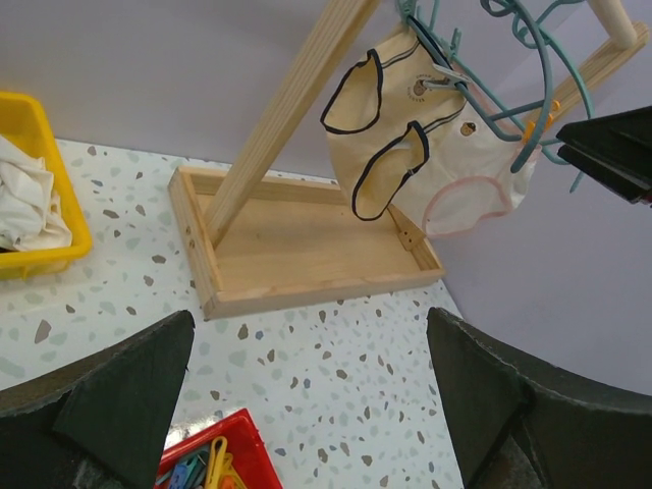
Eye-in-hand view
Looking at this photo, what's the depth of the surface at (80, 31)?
47.5 cm

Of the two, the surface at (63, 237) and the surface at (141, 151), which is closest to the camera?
the surface at (63, 237)

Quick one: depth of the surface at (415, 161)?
55.0 cm

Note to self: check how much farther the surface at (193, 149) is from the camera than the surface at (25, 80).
20.2 cm

